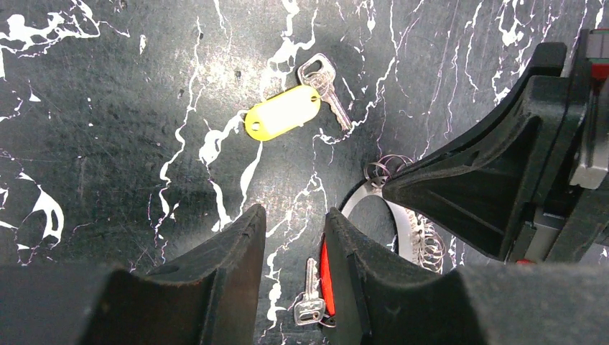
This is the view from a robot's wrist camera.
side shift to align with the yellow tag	Left 6 millimetres.
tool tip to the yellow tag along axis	67 millimetres.
